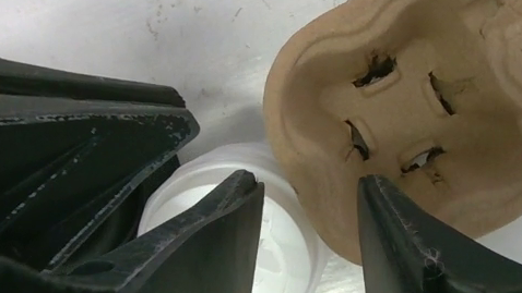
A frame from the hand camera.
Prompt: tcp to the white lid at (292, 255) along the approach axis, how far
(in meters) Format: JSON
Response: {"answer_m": 0.008}

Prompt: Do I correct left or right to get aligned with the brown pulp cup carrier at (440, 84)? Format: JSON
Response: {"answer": "right"}

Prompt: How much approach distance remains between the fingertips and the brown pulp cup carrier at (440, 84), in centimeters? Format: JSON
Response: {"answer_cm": 6.7}

